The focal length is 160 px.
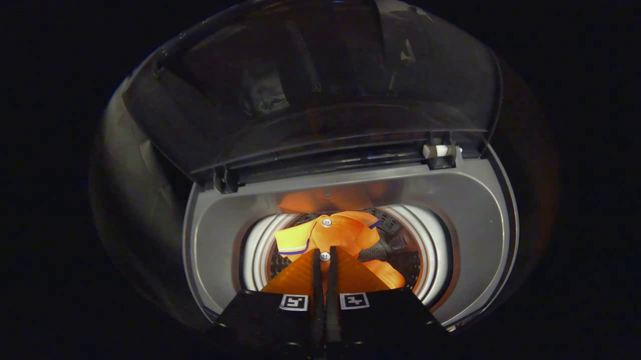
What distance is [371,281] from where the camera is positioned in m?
0.085

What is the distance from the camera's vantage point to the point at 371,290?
0.075m

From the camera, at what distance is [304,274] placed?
0.326 feet

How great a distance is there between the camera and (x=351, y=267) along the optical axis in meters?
0.107

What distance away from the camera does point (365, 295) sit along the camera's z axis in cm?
6.4

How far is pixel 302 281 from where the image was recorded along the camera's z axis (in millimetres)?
89

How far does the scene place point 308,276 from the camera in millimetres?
97

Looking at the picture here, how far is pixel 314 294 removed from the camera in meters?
0.075

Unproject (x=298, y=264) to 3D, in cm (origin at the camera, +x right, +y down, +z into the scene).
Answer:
(-2.1, 7.6, 11.4)
